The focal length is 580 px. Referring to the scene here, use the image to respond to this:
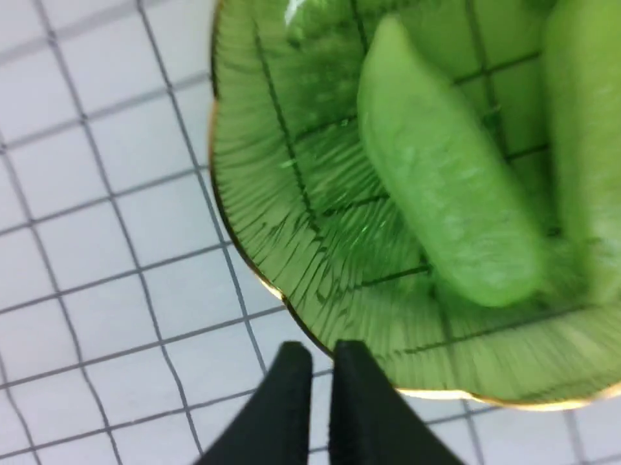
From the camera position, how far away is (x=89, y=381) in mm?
326

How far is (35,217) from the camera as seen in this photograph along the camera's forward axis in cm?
31.6

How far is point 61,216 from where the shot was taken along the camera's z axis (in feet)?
1.03

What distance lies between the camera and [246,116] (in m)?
0.27

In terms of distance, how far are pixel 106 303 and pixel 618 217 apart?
0.833ft

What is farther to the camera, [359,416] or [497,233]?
[497,233]

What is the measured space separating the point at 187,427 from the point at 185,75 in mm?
190

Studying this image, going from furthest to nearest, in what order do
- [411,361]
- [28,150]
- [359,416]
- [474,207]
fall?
[28,150] → [411,361] → [474,207] → [359,416]

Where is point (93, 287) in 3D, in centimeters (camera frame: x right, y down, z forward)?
(-11.8, 3.0, 31.9)

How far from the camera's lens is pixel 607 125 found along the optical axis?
0.23 meters

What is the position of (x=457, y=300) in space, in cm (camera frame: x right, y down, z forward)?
(7.3, 3.4, 29.2)

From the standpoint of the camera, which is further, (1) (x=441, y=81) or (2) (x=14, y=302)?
(2) (x=14, y=302)

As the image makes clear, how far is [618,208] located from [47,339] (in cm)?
29.4

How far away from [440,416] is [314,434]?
0.07m

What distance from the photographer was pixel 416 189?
0.808 ft

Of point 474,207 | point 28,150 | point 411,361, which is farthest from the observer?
point 28,150

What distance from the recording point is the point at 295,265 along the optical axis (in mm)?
278

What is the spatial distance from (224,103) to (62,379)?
185 millimetres

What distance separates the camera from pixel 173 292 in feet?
1.03

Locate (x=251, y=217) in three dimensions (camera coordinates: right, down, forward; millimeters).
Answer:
(-27, -7, 269)

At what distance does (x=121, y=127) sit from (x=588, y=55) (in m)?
0.22

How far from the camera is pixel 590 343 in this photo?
0.886 ft

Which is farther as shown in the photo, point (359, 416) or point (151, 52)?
point (151, 52)
